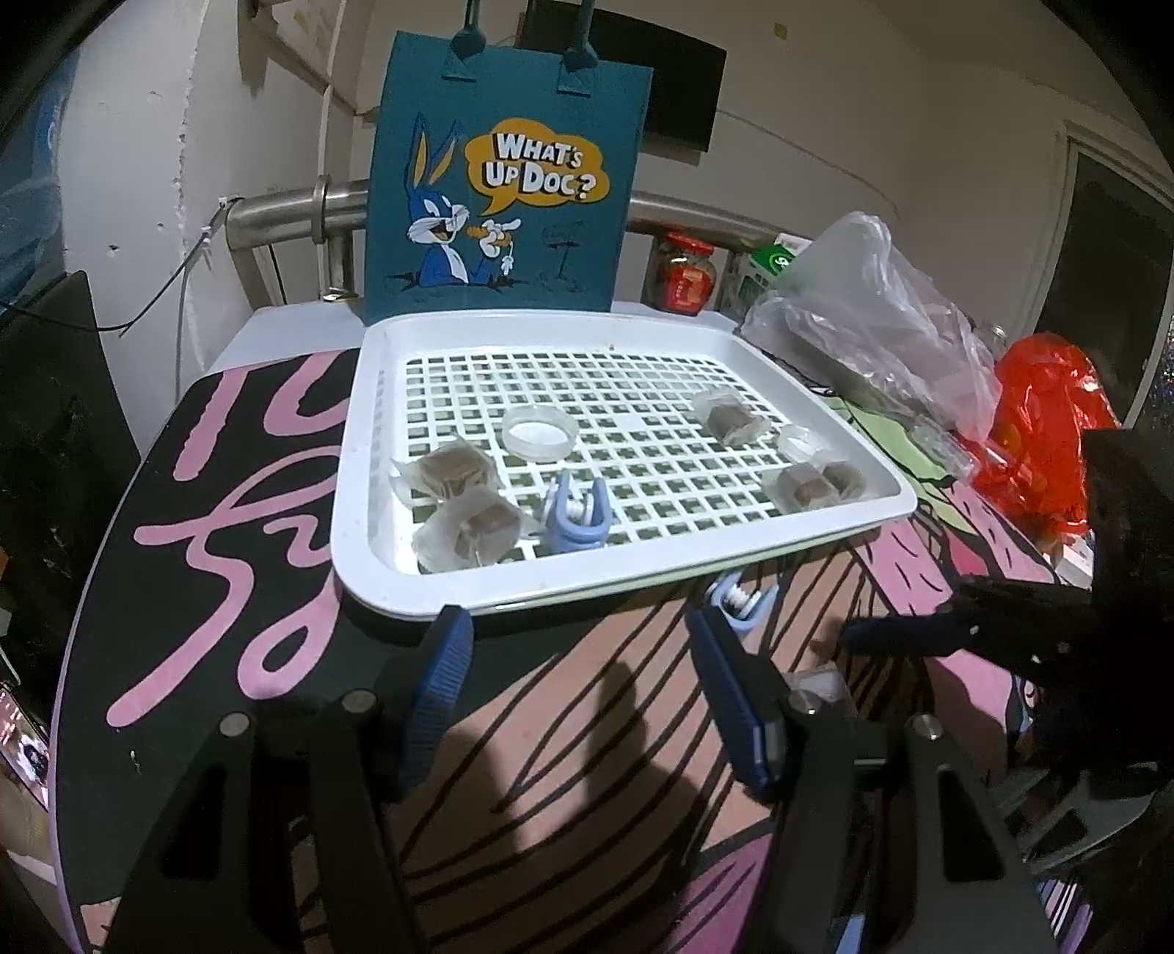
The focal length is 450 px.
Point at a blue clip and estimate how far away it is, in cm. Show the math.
Location: (577, 525)
Opposite edges: (544, 513), (610, 506)
Size in pixels = √((610 - 544)² + (513 - 506)²) = 66 px
True size ≈ 2.6 cm
Distance from the camera = focal length × true size / size in pixels = 450 × 2.6 / 66 = 17.7 cm
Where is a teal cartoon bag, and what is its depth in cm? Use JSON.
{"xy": [503, 164], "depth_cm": 33.9}
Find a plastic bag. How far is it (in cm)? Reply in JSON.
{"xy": [850, 296], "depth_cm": 38.7}
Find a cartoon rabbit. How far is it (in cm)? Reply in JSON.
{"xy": [438, 220], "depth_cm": 35.1}
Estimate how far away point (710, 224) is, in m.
0.536
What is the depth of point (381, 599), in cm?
12.5
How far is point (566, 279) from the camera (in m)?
0.429
